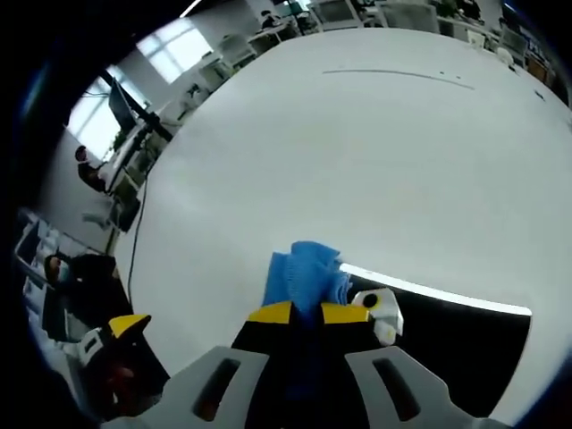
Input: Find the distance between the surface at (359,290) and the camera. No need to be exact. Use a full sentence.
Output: The scene depth at the surface at (359,290) is 12 centimeters.
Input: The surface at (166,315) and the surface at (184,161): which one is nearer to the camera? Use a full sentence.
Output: Of the surface at (166,315) and the surface at (184,161), the one in front from the camera's view is the surface at (166,315).
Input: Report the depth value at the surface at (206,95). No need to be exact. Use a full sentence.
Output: From the viewpoint of this photo, the surface at (206,95) is 333 centimeters away.
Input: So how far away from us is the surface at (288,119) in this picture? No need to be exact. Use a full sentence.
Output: The estimated depth of the surface at (288,119) from the camera is 25 centimeters.
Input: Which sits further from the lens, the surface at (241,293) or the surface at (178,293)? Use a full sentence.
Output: Of the surface at (178,293) and the surface at (241,293), the one sitting further away is the surface at (178,293).
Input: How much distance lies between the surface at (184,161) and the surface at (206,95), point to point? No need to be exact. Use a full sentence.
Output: As the crow flies, the surface at (184,161) to the surface at (206,95) is 450 centimeters.
